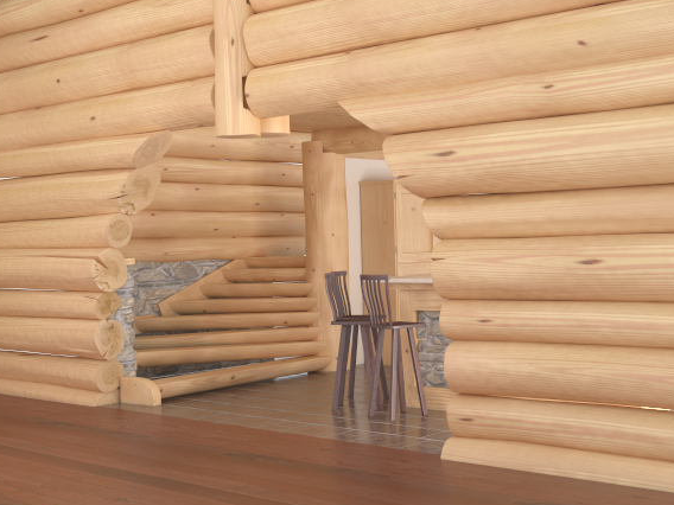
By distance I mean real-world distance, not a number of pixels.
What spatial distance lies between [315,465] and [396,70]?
3.05 metres

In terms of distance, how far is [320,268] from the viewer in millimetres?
13263

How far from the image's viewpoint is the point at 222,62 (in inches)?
367

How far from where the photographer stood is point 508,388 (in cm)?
749

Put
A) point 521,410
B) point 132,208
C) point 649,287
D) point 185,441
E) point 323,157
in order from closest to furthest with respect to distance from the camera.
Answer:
1. point 649,287
2. point 521,410
3. point 185,441
4. point 132,208
5. point 323,157

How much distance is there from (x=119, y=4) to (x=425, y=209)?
14.9 feet

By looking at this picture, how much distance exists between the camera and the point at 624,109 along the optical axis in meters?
6.95

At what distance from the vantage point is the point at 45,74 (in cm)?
1135

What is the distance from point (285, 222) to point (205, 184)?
4.64ft

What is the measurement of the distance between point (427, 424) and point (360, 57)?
3.24 meters

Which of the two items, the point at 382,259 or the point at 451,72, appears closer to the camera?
the point at 451,72

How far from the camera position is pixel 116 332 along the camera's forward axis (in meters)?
11.0

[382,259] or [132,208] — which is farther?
[382,259]

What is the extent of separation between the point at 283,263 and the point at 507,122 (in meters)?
6.64

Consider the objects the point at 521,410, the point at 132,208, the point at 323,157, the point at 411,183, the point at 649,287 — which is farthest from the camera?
the point at 323,157

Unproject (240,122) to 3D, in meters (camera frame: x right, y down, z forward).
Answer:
(-0.85, -1.15, 9.30)

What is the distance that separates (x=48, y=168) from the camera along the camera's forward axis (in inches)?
454

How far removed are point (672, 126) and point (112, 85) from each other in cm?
608

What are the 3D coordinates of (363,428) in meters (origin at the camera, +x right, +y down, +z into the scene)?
(0.23, 1.53, 9.14)

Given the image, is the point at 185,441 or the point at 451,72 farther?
the point at 185,441

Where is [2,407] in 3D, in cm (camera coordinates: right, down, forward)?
(-346, 160, 1101)

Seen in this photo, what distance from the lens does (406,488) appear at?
688 cm

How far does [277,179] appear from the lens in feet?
47.6
